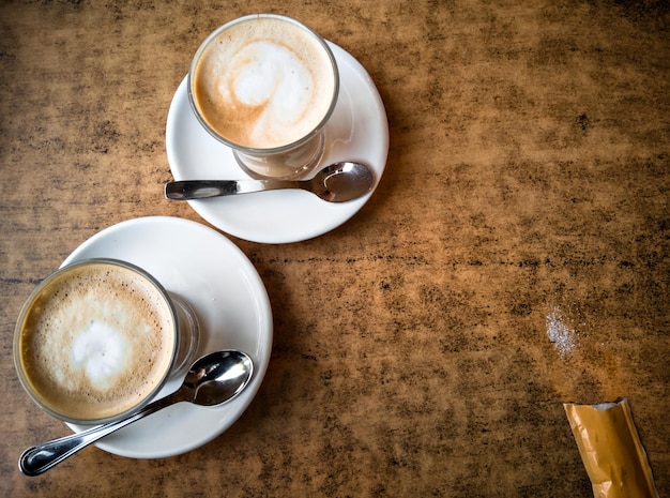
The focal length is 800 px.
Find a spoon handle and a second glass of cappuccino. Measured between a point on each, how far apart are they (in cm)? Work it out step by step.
Spoon handle: at (82, 440), depth ≈ 40.8 cm
Second glass of cappuccino: at (267, 93), depth ≈ 42.0 cm
Offset across the image ≈ 20.3 cm
Depth offset = 42.0 - 40.8 = 1.2 cm
Total distance = √(offset across the image² + depth offset²) = √(20.3² + 1.2²) = 20.3 cm
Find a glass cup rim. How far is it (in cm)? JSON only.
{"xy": [28, 307], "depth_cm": 39.0}
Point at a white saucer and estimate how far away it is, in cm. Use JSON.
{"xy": [215, 311], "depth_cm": 43.9}
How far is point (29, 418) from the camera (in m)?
0.46
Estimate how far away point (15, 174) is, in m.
0.48
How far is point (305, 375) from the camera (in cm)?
45.9
